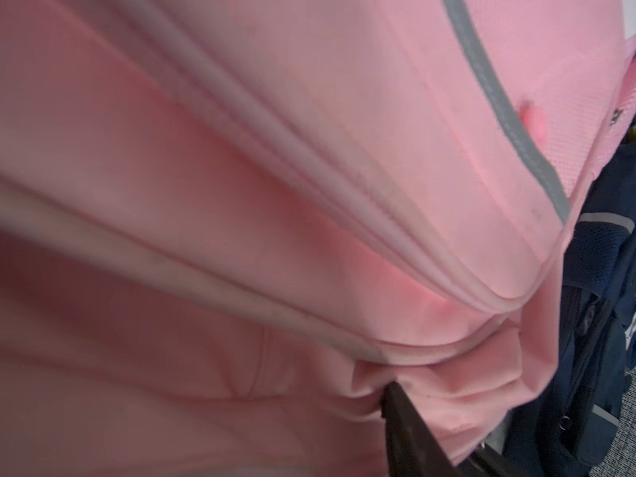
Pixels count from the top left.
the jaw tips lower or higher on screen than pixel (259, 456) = Higher.
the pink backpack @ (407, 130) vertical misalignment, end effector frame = 81mm up.
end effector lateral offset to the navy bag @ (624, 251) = 325mm right.
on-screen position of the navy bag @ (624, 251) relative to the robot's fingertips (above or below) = Above.
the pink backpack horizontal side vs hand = Right.
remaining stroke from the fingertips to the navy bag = 187mm.
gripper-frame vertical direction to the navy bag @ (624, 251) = Down.
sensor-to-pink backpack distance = 63mm.
